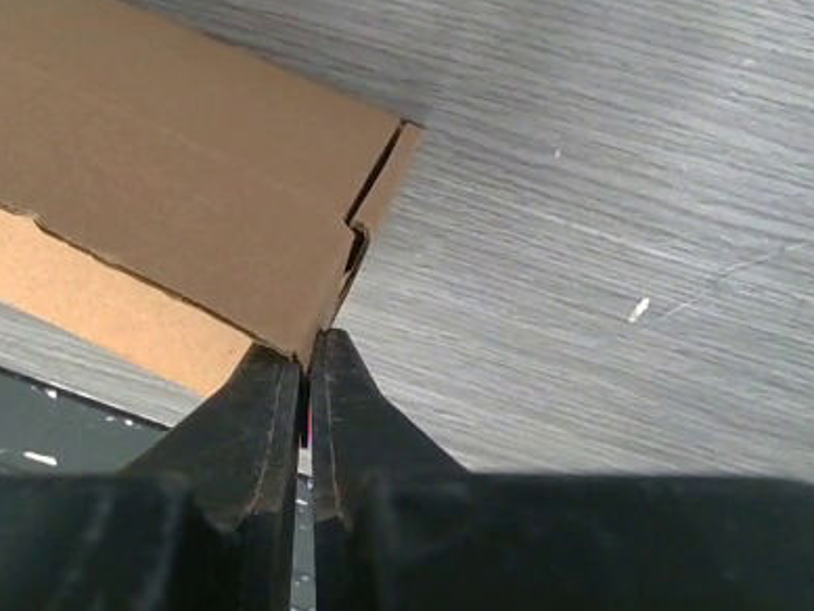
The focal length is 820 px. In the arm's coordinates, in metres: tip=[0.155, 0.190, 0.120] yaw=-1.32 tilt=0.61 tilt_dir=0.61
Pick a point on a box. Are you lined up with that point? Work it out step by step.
Box: at (170, 195)
Going straight down, the gripper lands at: (395, 200)
Error right in the picture ≈ -0.024 m
Error up in the picture ≈ 0.027 m
Picture right, in the arm's axes = (cos(yaw), sin(yaw)) = (cos(-1.32), sin(-1.32)) = (0.248, -0.969)
Picture up, in the arm's axes = (-sin(yaw), cos(yaw)) = (0.969, 0.248)
Move = error right · picture right + error up · picture up = -0.024 · (0.248, -0.969) + 0.027 · (0.969, 0.248) = (0.020, 0.030) m
New position = tip + move = (0.155, 0.190) + (0.020, 0.030) = (0.175, 0.220) m
Distance to move = √(0.020² + 0.030²) = 0.036 m
Lined up (within 0.02 m)? 0.036 ≥ 0.02, so no
